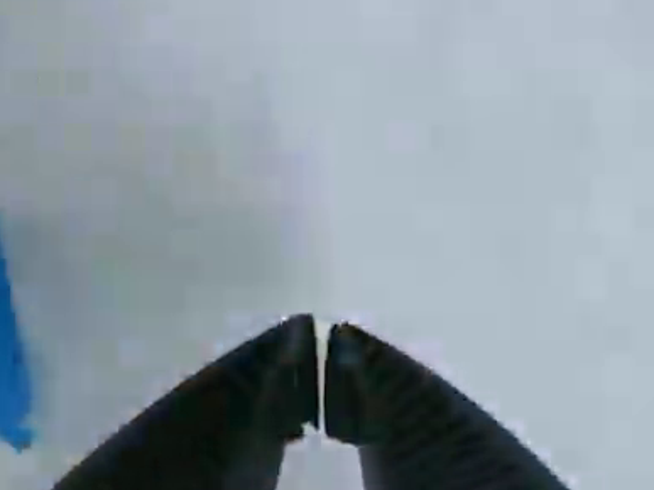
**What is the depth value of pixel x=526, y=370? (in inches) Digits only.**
5.5

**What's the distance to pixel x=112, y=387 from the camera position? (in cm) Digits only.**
15.1

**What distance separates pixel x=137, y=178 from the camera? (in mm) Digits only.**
133

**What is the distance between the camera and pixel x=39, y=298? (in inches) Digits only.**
5.7

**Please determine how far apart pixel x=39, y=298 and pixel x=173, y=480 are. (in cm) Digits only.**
6.7

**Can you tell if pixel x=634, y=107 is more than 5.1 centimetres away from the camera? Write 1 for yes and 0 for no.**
1

